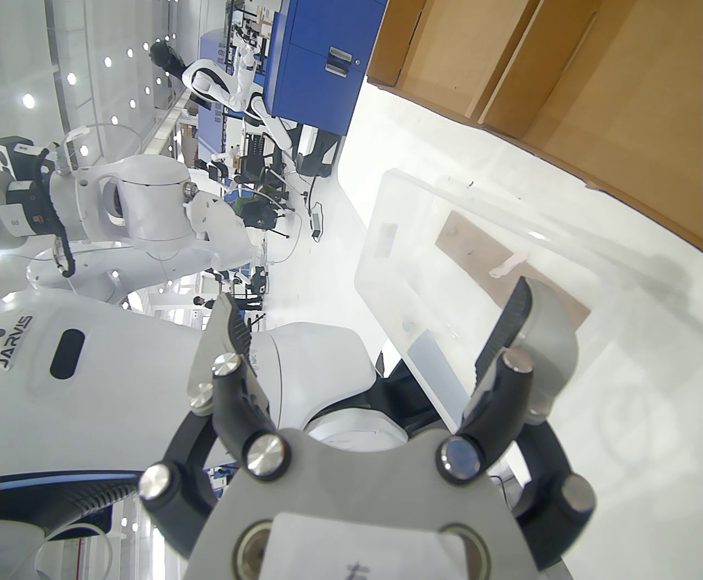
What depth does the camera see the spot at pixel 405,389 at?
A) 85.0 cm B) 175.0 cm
A

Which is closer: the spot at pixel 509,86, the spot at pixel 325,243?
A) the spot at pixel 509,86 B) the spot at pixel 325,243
A

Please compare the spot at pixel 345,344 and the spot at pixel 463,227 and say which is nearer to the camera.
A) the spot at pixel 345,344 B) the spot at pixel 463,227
B

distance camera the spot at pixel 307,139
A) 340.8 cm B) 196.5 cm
B

